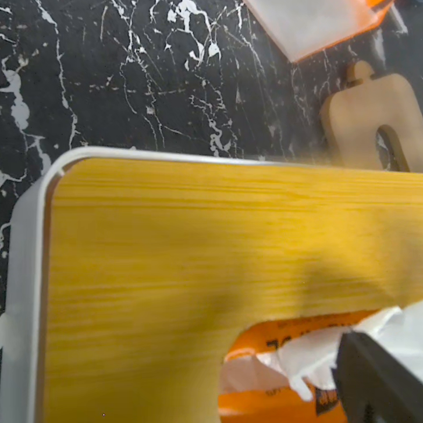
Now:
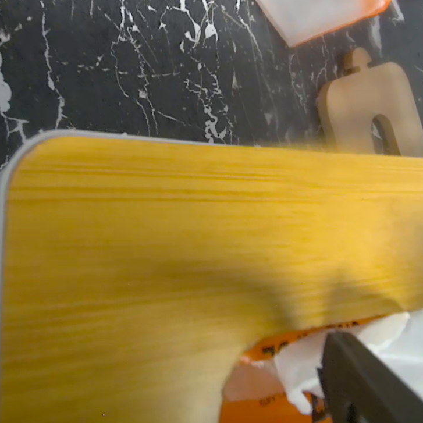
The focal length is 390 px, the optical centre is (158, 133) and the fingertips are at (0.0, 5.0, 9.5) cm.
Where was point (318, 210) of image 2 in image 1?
[307, 218]
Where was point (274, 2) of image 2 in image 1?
[274, 20]
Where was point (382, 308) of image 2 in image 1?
[372, 304]
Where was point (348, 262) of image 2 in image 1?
[337, 263]
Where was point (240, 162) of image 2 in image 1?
[237, 177]
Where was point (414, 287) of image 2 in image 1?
[401, 287]
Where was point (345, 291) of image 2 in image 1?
[334, 288]
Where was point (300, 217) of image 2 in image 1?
[291, 223]
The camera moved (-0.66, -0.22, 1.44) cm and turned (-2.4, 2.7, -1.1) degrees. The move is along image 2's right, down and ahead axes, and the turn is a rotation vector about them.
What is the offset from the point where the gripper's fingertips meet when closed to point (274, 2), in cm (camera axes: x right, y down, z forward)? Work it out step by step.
In image 1: (274, 20)
Lens distortion: small
Corrected for the turn = (274, 20) rotated by (2.4, -2.7, 1.1) degrees = (258, 6)
Disparity in x = 258 - 274 = -16 px
Pixels from centre = 258 - 158 = 100 px
Depth = (focal length · move right - pixels from centre · move ahead) / disparity = (390 · (-0.66) - 100 · 1.44) / (-16) = (-257.4 - 144) / (-16) = -401.4 / (-16) = 25.1 cm
Right of the camera ≈ 7.5 cm
Down from the camera ≈ -8.0 cm
From the fingertips = (right, down, depth) - fingertips = (7.5, -8.0, 25.1) - (0.0, 5.0, 9.5) = (7.5, -13.0, 15.6) cm
Between the fingers? no
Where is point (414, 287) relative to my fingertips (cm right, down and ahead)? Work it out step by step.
In image 1: (401, 287)
Lens distortion: small
Corrected for the turn = (401, 287) rotated by (2.4, -2.7, 1.1) degrees = (370, 269)
Disparity in x = 370 - 414 = -44 px
Pixels from centre = 370 - 158 = 212 px
Depth = (focal length · move right - pixels from centre · move ahead) / disparity = (390 · (-0.66) - 212 · 1.44) / (-44) = (-257.4 - 305.28) / (-44) = -562.68 / (-44) = 12.8 cm
Right of the camera ≈ 8.4 cm
Down from the camera ≈ 4.7 cm
From the fingertips = (right, down, depth) - fingertips = (8.4, 4.7, 12.8) - (0.0, 5.0, 9.5) = (8.4, -0.3, 3.3) cm
Between the fingers? no
